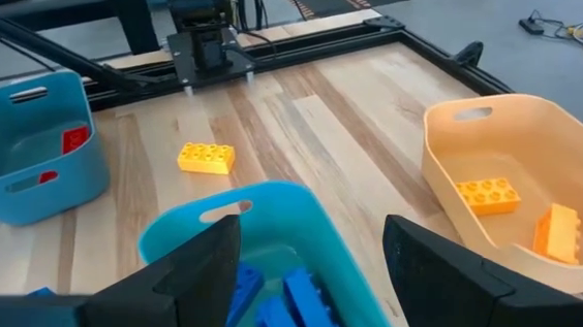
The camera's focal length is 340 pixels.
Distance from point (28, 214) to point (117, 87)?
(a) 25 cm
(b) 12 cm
a
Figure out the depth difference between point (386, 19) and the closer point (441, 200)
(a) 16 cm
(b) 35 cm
b
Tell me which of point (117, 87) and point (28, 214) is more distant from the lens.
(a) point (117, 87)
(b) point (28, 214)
a
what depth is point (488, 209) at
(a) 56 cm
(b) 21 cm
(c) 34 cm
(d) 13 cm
c
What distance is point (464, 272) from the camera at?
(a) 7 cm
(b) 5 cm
a
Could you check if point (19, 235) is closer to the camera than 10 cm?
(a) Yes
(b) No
b
